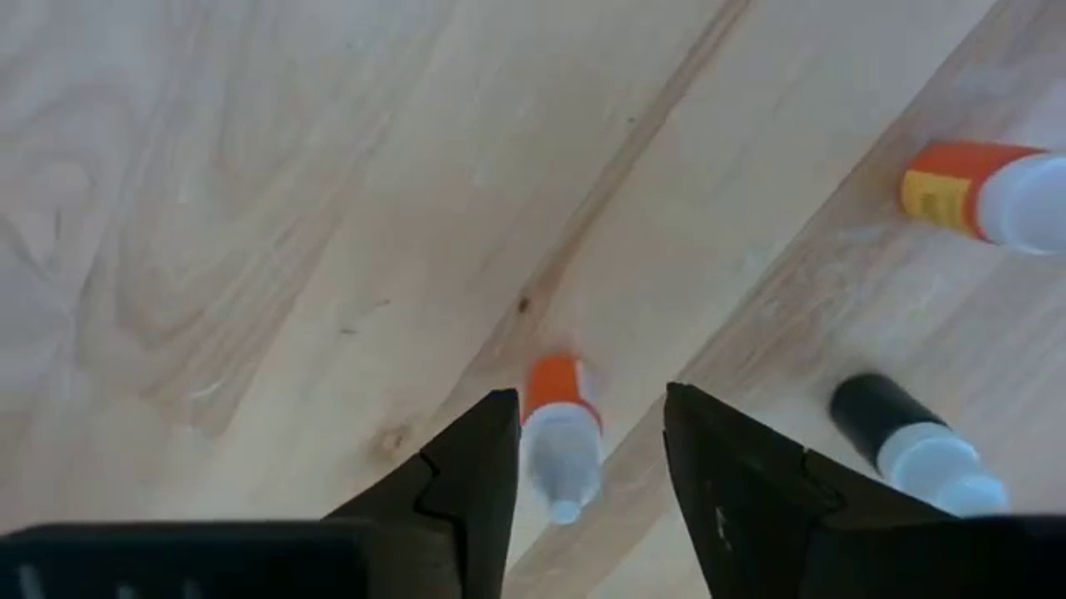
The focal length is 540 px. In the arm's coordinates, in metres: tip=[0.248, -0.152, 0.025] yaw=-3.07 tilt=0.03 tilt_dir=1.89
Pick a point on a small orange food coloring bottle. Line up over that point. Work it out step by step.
Small orange food coloring bottle: at (560, 436)
Spot straight below the gripper: (575, 327)
Gap right in the picture ≈ -0.006 m
Gap up in the picture ≈ -0.011 m
Picture right, in the arm's axes = (cos(yaw), sin(yaw)) = (cos(-3.07), sin(-3.07)) = (-0.997, -0.072)
Picture up, in the arm's axes = (-sin(yaw), cos(yaw)) = (0.072, -0.997)
Move = gap right × picture right + gap up × picture up = -0.006 × (-0.997, -0.072) + (-0.011) × (0.072, -0.997) = (0.005, 0.011) m
New position = tip + move = (0.248, -0.152) + (0.005, 0.011) = (0.253, -0.141) m
Length of the move = √(0.005² + 0.011²) = 0.012 m
Already lined up (within 0.02 m)? 0.012 < 0.02, so yes
